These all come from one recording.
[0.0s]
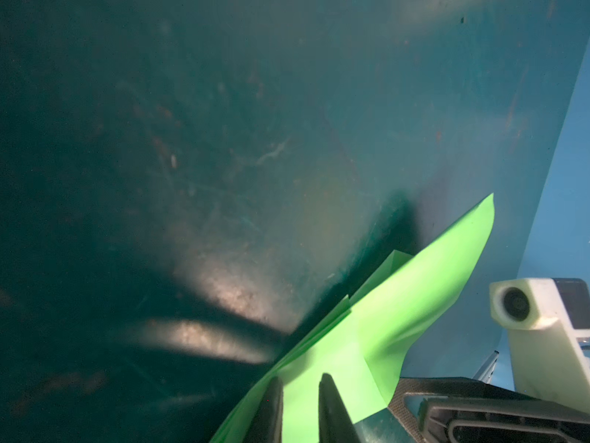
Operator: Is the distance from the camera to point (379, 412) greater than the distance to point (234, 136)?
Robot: yes
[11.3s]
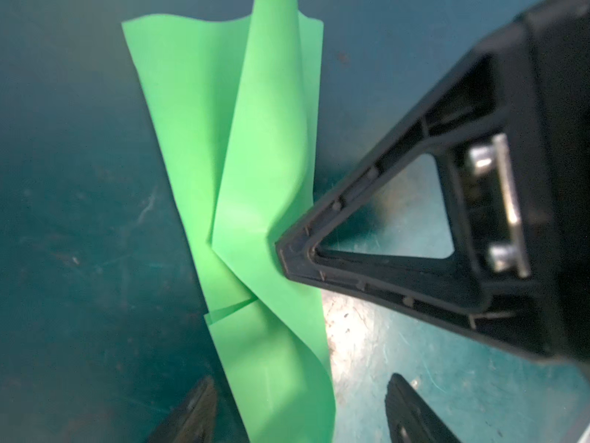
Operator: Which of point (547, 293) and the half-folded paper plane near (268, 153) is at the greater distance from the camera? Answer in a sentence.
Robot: It's the half-folded paper plane near (268, 153).
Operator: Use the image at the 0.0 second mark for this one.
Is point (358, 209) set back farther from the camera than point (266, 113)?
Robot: yes
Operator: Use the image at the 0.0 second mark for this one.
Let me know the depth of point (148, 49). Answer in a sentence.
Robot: Point (148, 49) sits about 5.3 cm away.
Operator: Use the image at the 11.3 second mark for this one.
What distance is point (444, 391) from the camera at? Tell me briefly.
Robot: 13.3 cm or so.
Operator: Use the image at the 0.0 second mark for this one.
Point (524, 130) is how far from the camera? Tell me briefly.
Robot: Maybe 25.2 cm.
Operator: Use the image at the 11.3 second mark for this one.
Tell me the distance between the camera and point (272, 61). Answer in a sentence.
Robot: I'd say 9.0 cm.
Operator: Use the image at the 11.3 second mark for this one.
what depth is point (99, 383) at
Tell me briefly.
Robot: Around 8.4 cm.
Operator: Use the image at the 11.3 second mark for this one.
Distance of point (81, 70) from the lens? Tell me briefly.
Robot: Roughly 9.1 cm.
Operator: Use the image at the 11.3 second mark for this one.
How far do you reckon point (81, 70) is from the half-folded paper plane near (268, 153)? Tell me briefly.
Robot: Just about 6.9 cm.
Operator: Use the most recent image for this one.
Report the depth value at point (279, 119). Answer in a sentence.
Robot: It's about 9.5 cm away.
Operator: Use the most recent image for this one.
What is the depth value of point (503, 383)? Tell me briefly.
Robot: Maybe 14.9 cm.
